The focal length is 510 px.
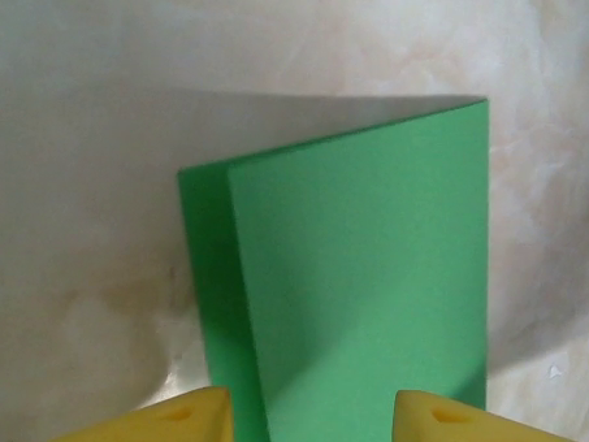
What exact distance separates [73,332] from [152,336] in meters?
0.015

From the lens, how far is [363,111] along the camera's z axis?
0.116 metres

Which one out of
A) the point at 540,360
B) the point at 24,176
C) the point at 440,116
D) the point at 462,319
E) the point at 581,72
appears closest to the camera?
the point at 24,176

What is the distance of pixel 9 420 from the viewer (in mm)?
82

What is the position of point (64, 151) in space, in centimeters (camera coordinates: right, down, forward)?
(-3.5, -1.1, 7.9)

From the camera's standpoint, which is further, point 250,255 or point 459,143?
point 459,143

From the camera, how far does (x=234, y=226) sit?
8.6 cm

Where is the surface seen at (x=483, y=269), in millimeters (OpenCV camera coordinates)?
(58, 15, 155)

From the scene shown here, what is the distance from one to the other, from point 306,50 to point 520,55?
0.275 ft

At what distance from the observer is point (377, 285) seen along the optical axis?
4.58 inches

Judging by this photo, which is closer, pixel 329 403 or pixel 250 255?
pixel 250 255

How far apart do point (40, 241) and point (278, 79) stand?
2.03 inches

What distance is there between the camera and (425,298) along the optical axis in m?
0.133

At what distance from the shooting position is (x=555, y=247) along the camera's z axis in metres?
0.199

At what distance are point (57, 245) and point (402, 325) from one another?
3.22 inches

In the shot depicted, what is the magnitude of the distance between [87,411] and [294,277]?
0.044m

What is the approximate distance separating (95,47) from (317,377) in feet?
0.242

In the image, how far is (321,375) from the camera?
10.6 cm

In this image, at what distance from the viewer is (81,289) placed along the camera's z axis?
85mm

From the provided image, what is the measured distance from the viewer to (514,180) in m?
0.166

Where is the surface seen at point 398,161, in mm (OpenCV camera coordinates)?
(24, -13, 116)

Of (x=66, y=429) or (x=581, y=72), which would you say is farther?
(x=581, y=72)

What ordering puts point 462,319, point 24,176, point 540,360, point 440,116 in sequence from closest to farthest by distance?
point 24,176 → point 440,116 → point 462,319 → point 540,360
